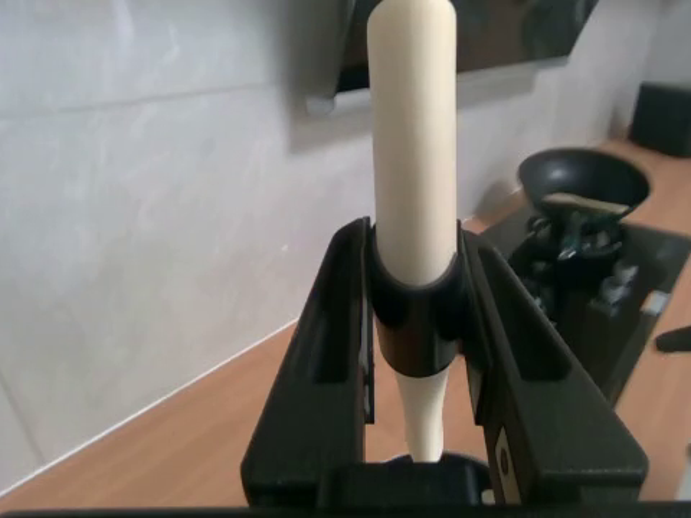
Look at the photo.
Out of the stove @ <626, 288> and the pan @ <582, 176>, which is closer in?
the stove

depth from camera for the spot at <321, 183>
around 80.4 cm

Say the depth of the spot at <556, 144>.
around 142.8 cm

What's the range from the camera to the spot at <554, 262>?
around 90.0 cm

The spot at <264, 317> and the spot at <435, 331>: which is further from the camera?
the spot at <264, 317>

